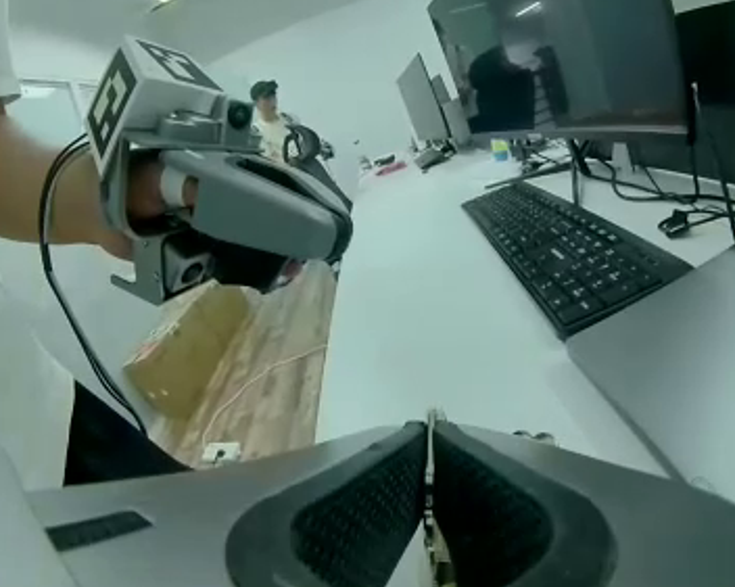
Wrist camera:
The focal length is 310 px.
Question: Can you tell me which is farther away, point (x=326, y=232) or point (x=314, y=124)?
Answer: point (x=314, y=124)

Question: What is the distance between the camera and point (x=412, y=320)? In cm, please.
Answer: 35.5 centimetres

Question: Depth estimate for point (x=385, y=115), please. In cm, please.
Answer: 322.1 centimetres

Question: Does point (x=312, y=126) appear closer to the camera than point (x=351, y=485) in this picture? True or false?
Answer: false

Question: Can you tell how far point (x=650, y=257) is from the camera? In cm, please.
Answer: 21.7 centimetres

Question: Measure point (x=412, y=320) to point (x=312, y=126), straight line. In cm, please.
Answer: 356.2 centimetres

